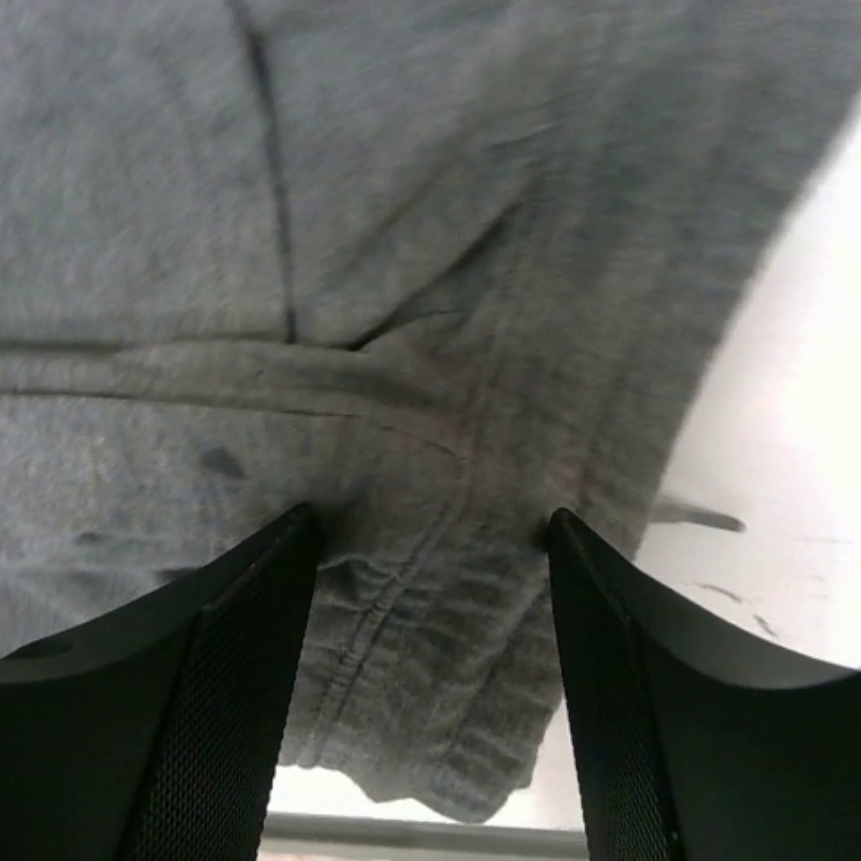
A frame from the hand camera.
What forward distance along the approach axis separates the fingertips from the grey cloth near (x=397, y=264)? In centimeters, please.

Estimated 3.6cm.

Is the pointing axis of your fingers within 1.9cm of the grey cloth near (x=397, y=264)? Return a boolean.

False

